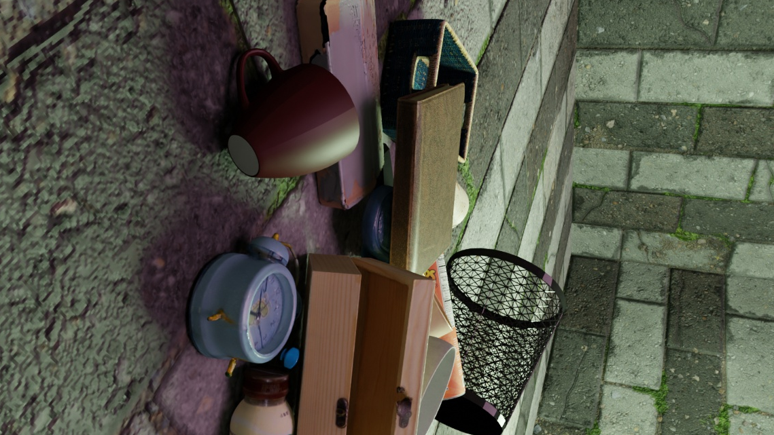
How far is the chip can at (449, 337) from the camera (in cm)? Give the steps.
Edges: (434, 262), (455, 397)
Real size across the line of sight: about 19.5 cm
Apparent size = sqrt((455 - 434)^2 + (397 - 262)^2) = 137 px
Focal length: about 620 px
Depth = focal length * real size / apparent size = 620 * 19.5 / 137 = 88.2 cm
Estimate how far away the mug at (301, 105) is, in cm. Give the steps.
Edges: (230, 135), (360, 134)
Real size across the line of sight: about 10.5 cm
Apparent size = sqrt((360 - 230)^2 + (135 - 134)^2) = 130 px
Depth = focal length * real size / apparent size = 620 * 10.5 / 130 = 50.1 cm
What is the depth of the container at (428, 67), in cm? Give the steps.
Edges: (391, 23), (465, 162)
Real size across the line of sight: about 21.2 cm
Apparent size = sqrt((465 - 391)^2 + (162 - 23)^2) = 157 px
Depth = focal length * real size / apparent size = 620 * 21.2 / 157 = 83.7 cm
